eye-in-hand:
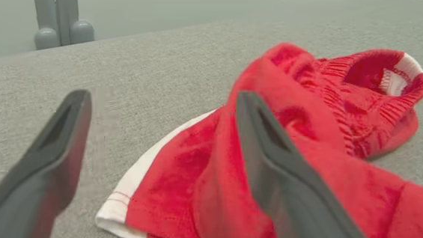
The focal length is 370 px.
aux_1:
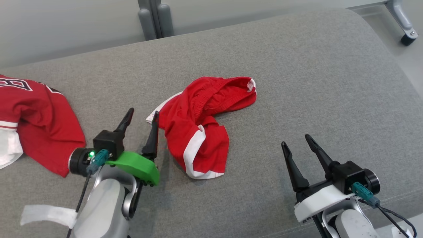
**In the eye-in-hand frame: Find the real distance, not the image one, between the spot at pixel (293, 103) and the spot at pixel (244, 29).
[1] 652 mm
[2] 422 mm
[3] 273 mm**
3

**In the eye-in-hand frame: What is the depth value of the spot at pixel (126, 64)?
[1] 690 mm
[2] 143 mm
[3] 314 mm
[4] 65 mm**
3

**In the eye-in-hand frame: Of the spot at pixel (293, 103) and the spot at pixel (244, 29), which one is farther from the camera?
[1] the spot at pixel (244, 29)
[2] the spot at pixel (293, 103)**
1

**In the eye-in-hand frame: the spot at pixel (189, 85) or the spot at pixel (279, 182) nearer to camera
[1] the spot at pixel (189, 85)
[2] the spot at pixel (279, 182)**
2

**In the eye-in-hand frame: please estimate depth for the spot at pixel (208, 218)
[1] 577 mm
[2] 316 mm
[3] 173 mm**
3

